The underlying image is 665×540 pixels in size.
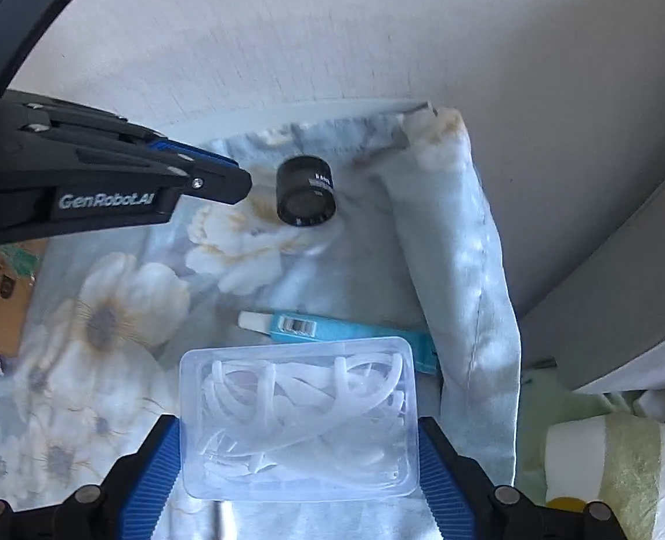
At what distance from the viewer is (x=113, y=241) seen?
236mm

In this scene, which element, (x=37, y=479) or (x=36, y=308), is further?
(x=36, y=308)

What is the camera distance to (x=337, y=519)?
0.15m

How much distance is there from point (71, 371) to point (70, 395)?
0.68 inches

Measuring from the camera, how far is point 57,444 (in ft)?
0.54

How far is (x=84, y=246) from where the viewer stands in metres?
0.24

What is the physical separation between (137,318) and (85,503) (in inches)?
6.71

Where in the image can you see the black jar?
(305,192)

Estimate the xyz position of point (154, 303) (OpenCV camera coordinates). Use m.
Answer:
(-0.116, 0.020, 0.212)

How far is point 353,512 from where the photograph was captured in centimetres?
15.1

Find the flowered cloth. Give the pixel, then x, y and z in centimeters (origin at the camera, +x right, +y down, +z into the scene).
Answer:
[110, 310], at (-15.1, 2.3, 20.9)

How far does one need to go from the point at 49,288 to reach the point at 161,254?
0.369 feet

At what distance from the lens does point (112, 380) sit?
0.19 metres

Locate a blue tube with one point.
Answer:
(331, 330)

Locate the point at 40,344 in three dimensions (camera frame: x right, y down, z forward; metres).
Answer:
(-0.220, 0.049, 0.199)

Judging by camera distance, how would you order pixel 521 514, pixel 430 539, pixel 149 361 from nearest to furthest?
pixel 521 514, pixel 430 539, pixel 149 361

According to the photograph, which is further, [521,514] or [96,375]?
[96,375]

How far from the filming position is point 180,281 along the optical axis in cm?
21.8

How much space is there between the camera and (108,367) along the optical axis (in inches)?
7.57

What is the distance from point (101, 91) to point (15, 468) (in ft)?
0.95
